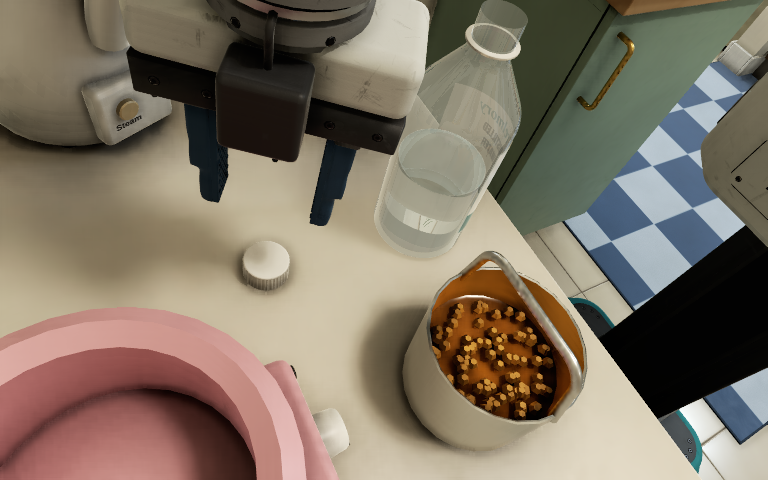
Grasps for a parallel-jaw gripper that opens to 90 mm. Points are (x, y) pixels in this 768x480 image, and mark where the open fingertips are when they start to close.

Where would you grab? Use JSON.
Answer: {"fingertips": [[226, 268], [303, 270]]}

